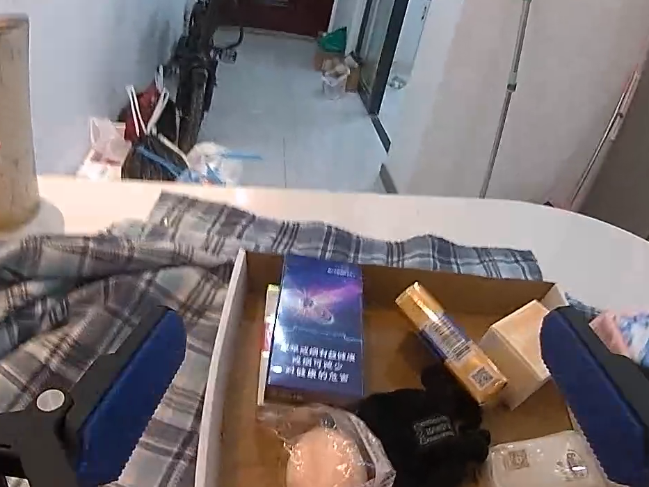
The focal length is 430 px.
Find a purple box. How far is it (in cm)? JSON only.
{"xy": [316, 353], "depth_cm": 21.2}
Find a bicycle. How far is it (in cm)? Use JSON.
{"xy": [197, 58], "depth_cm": 165.2}
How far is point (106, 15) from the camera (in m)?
1.320
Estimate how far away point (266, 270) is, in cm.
27.8
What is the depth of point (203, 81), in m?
1.675
